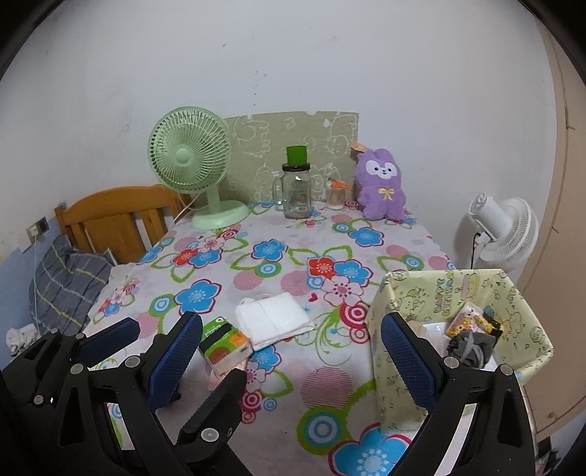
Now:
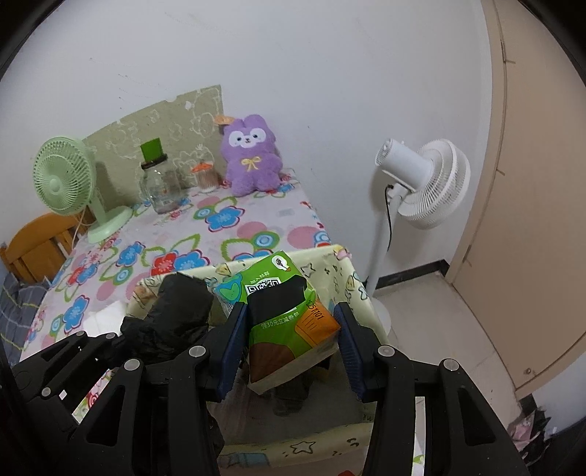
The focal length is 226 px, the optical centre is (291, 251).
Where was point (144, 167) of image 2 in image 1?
[286, 169]
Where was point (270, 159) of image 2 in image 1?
[400, 193]
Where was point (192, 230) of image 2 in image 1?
[338, 241]
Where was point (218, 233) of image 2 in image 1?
[368, 249]
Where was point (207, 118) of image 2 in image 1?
[342, 140]
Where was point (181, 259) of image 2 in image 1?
[341, 265]
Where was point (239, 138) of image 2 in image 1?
[376, 168]
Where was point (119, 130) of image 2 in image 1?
[249, 125]
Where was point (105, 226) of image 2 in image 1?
[219, 215]
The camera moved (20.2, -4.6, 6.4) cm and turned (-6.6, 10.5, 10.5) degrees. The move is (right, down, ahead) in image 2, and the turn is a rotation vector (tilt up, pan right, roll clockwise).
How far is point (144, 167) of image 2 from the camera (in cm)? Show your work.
Match in image 1: (286, 169)
Lens distortion: too large to triangulate
Estimated depth ≈ 42.1 cm
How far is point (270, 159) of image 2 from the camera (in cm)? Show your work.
Match in image 1: (400, 193)
Lens distortion: too large to triangulate
Estimated depth ≈ 49.8 cm
